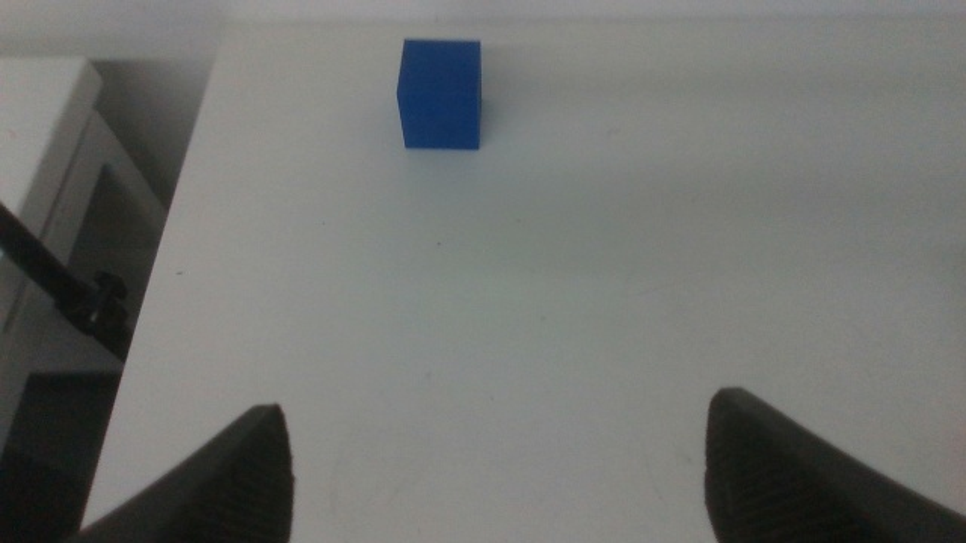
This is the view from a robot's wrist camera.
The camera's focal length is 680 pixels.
Query: What would you say the width of the blue cube is? (in cm)
Result: 5.3 cm.
Query: The blue cube — depth? (in cm)
Result: 44.3 cm.
